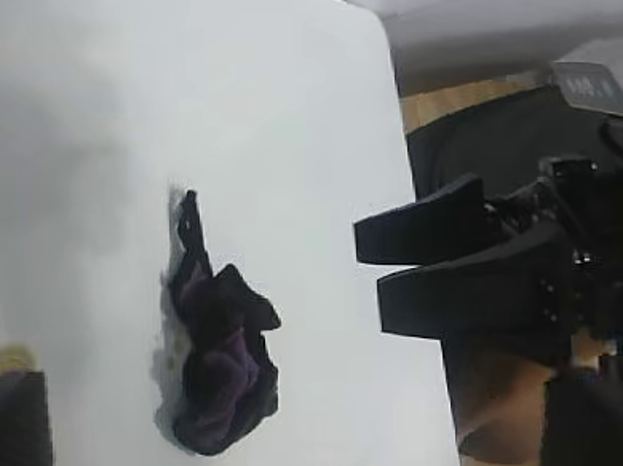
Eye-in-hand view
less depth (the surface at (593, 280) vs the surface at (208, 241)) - The surface at (593, 280).
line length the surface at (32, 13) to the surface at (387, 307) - 246 millimetres.
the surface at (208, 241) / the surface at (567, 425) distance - 403 millimetres.
